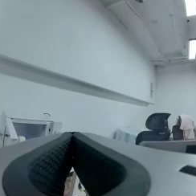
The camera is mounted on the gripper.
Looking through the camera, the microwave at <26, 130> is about 79 centimeters away.
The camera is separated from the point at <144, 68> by 375 centimeters.
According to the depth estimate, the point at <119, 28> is 244 centimeters from the camera.
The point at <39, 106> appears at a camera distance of 125 centimeters.
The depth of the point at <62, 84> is 148 centimeters.
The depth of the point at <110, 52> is 210 centimeters.
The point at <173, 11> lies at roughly 223 centimeters from the camera.
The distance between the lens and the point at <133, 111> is 334 centimeters.
